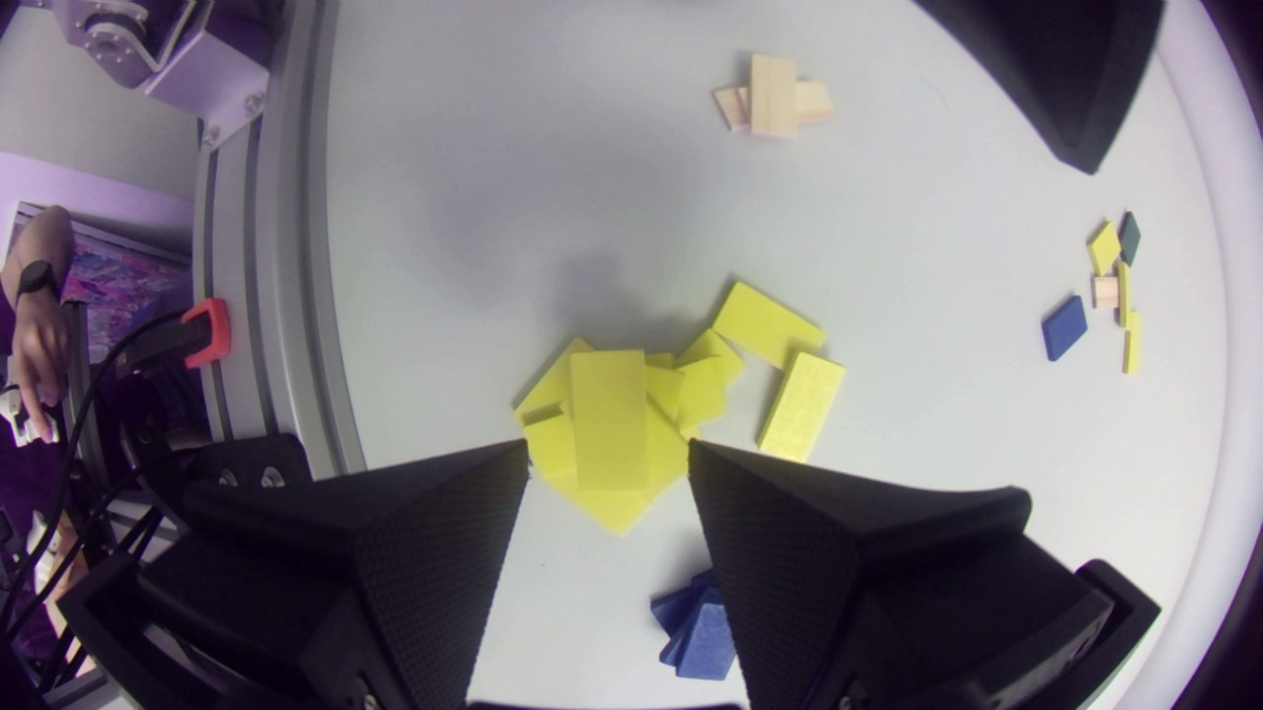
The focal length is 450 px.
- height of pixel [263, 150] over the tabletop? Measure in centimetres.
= 4
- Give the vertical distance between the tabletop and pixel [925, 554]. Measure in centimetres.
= 13
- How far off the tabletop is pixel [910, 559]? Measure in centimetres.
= 13
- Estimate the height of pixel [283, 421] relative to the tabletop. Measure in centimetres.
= 4
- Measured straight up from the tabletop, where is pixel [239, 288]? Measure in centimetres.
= 4
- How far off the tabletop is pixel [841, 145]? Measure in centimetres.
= 0
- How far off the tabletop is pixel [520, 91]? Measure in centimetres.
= 0
